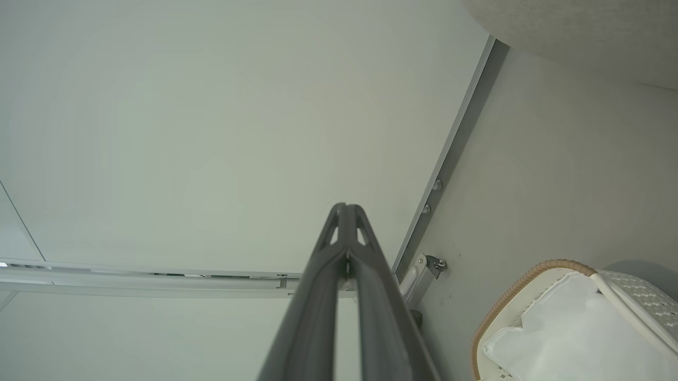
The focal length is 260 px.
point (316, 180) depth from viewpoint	73.7 centimeters.
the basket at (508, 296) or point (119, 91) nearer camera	The basket at (508, 296).
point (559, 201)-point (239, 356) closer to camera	Point (559, 201).
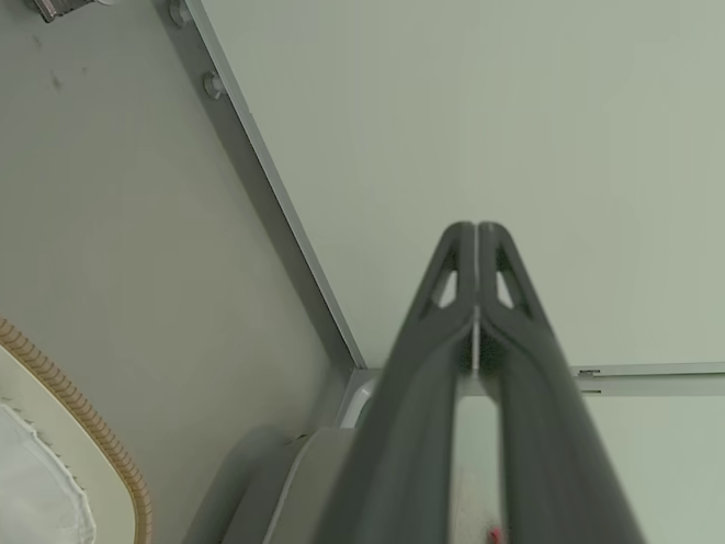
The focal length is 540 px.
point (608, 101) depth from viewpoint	56.2 centimeters.
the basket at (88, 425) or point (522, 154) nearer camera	The basket at (88, 425).
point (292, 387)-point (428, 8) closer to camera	Point (428, 8).
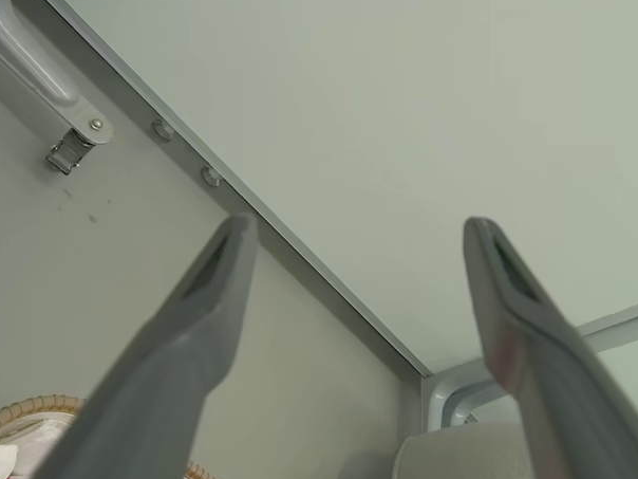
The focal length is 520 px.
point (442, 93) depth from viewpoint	63.4 centimeters.
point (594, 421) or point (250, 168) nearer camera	Point (594, 421).
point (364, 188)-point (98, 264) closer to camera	Point (98, 264).
